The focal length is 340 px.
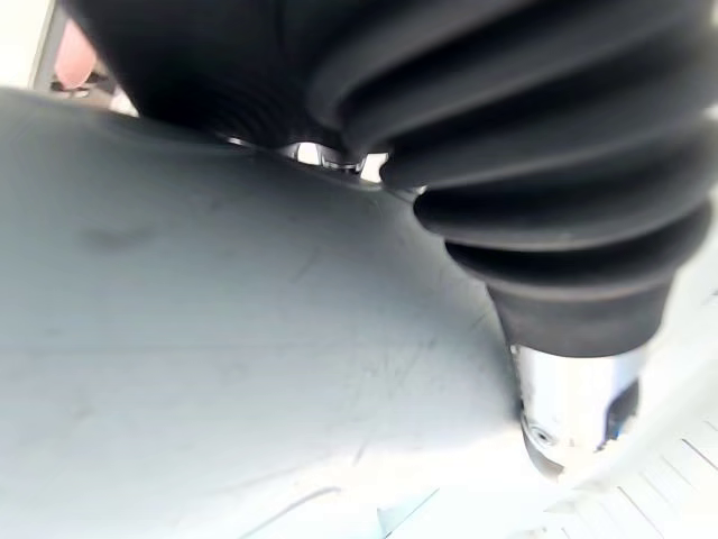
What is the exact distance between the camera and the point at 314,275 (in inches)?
3.15

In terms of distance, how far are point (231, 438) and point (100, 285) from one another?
38mm

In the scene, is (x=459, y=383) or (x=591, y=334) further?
(x=459, y=383)

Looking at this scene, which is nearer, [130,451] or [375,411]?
[130,451]

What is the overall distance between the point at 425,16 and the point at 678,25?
0.087 ft

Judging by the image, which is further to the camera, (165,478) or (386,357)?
(386,357)

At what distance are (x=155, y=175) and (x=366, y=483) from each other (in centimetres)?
8.8

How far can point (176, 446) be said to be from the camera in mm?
64

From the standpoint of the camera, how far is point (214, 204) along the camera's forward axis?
0.236 feet

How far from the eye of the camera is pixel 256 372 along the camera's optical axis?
0.236 ft

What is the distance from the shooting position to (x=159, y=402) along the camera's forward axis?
0.207 ft

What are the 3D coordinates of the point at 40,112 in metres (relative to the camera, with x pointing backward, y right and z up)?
(-0.064, -0.062, 0.031)

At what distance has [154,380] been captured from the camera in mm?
63

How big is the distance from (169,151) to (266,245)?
0.027 m

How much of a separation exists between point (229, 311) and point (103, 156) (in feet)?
0.125

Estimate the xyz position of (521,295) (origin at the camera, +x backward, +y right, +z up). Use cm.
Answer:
(-6.5, 2.9, -0.3)

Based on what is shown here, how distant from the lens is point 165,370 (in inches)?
2.51

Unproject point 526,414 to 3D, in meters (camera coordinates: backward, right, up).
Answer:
(-0.100, 0.047, -0.040)

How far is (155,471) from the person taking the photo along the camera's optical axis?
0.205 feet

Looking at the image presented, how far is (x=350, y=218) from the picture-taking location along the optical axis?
0.087m
